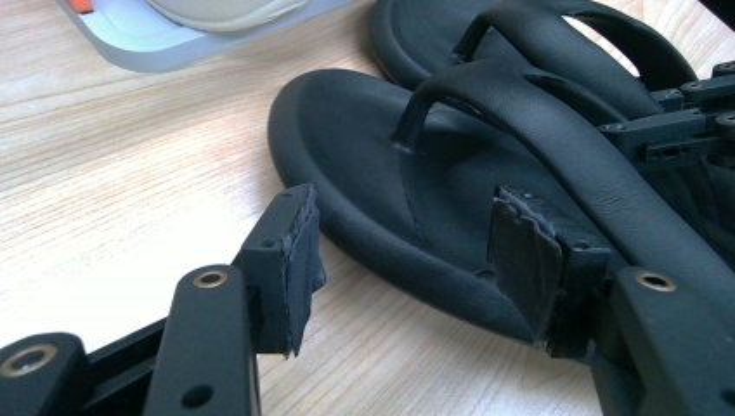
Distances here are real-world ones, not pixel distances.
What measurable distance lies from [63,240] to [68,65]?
0.082 meters

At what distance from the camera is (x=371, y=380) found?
0.465ft

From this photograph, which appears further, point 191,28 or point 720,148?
point 191,28

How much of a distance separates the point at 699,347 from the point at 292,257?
0.222 feet

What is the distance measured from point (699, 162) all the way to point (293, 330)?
0.190m

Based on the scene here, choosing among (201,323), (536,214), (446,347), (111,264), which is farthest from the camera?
(446,347)

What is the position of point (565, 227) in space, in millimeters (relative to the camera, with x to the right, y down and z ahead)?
(41, 4, 77)

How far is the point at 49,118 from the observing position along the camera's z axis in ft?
0.490

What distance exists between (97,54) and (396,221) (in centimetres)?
15.3

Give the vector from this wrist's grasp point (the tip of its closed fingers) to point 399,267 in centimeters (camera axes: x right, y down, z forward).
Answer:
(0.2, 2.0, 2.9)

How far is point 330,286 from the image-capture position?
15.3cm

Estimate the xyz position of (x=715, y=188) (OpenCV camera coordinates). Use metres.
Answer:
(0.163, -0.009, 0.175)

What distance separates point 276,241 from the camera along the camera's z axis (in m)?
0.075

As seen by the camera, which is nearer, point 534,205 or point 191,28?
point 534,205

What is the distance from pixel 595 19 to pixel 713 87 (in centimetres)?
6.7

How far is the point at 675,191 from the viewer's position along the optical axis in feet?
0.567

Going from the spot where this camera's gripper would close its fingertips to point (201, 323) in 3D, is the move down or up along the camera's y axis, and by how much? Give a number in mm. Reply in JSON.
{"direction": "down", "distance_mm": 17}

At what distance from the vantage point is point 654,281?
0.218ft

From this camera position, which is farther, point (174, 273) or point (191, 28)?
point (191, 28)

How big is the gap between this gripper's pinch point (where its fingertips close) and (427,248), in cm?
3.2

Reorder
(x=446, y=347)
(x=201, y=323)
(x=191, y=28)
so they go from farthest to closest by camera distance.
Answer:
1. (x=191, y=28)
2. (x=446, y=347)
3. (x=201, y=323)

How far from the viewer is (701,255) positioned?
101 millimetres

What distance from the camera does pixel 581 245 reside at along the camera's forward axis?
72 millimetres

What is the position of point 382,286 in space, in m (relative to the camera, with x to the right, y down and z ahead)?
(0.006, 0.033, 0.160)

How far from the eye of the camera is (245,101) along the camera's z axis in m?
0.180

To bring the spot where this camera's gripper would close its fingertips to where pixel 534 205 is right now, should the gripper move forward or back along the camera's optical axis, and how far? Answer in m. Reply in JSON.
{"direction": "back", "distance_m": 0.022}

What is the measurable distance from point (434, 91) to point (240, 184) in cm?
8.9
